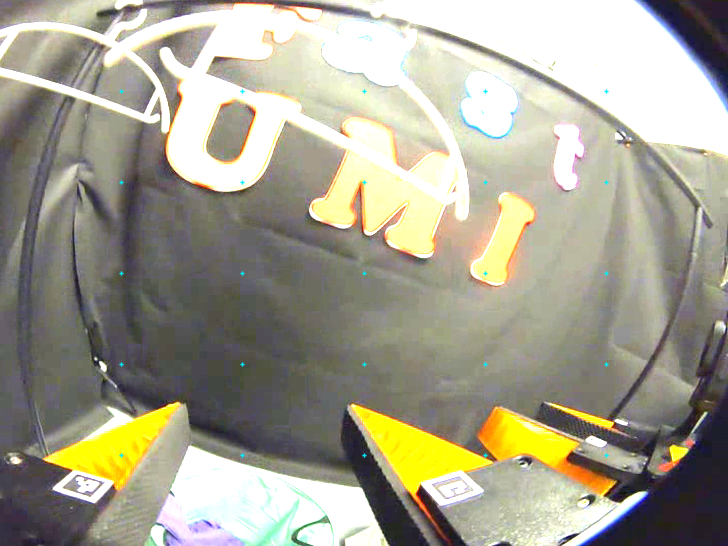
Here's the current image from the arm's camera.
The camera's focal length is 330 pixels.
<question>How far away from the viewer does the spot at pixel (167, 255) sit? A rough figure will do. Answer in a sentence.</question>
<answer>Judging by eye, the spot at pixel (167, 255) is 29 inches from the camera.</answer>
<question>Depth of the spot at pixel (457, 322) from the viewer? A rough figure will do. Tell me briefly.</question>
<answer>The depth of the spot at pixel (457, 322) is 34 inches.</answer>
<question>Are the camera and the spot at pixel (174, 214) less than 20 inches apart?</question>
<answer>No</answer>
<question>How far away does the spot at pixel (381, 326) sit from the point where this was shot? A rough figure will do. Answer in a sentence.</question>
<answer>The photo places the spot at pixel (381, 326) at a depth of 33 inches.</answer>
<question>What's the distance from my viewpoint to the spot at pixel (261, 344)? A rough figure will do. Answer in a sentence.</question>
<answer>The spot at pixel (261, 344) has a depth from the camera of 32 inches.</answer>
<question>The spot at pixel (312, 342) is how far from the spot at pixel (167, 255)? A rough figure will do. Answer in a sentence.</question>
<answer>The spot at pixel (312, 342) lies at a distance from the spot at pixel (167, 255) of about 19 inches.</answer>
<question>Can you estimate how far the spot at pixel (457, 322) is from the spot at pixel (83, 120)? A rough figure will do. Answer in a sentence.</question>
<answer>distance from the spot at pixel (83, 120) to the spot at pixel (457, 322) is roughly 48 inches</answer>
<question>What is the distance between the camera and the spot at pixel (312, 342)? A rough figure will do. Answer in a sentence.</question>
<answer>The estimated depth of the spot at pixel (312, 342) from the camera is 32 inches.</answer>
